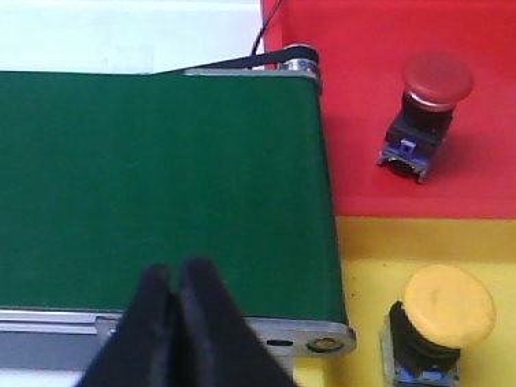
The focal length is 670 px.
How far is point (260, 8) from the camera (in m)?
0.50
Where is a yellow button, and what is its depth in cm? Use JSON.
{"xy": [446, 304], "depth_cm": 29.0}
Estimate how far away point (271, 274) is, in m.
0.31
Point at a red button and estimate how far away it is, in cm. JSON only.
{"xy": [438, 78], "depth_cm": 36.9}
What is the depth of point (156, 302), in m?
0.10
